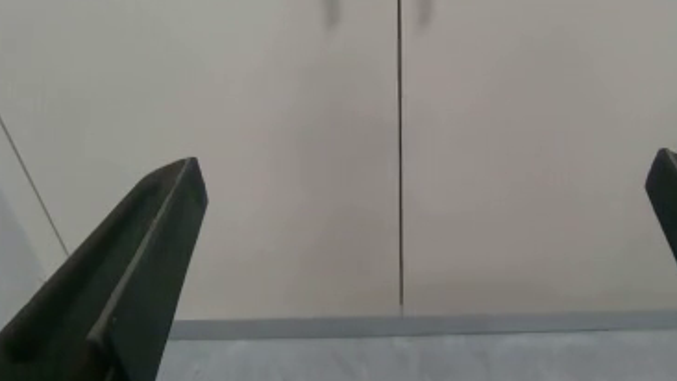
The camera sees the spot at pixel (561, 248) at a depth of 65.7cm.
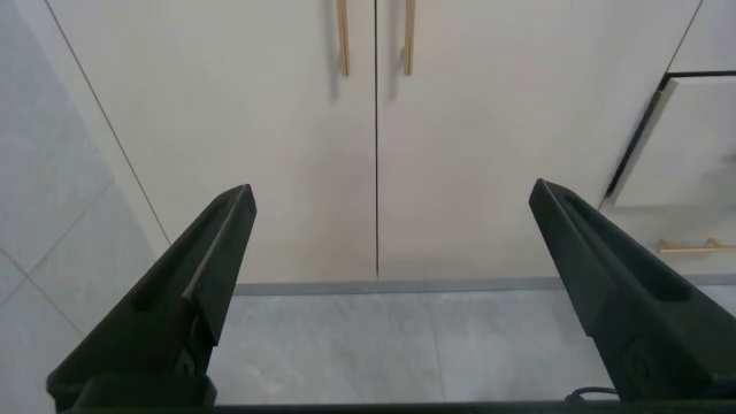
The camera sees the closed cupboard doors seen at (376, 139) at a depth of 54.1cm.
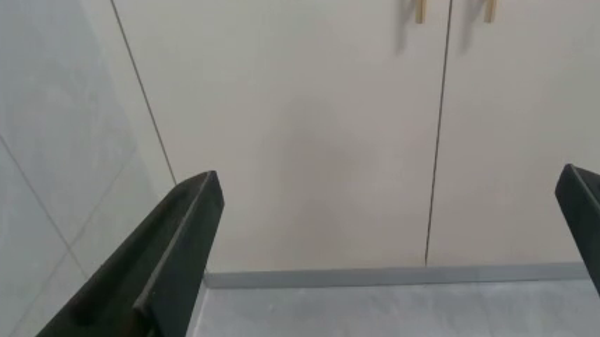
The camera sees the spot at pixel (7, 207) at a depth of 42.9cm.
